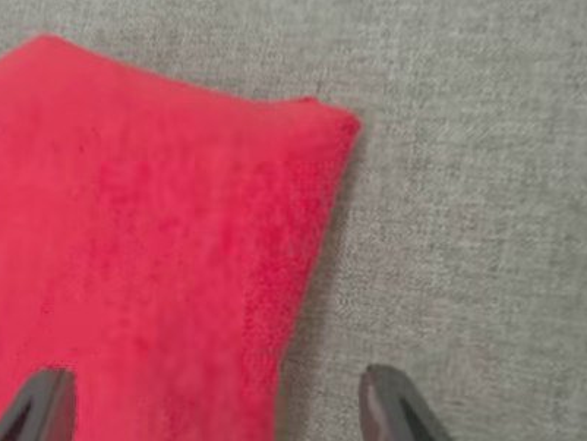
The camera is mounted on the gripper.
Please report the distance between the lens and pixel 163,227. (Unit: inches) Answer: 5.4
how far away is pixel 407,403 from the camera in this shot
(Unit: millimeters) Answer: 96
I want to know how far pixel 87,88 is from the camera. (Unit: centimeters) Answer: 14.9
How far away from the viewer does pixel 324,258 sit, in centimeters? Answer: 13.7
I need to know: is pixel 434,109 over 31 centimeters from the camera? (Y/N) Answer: N
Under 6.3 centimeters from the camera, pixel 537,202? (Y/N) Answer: N
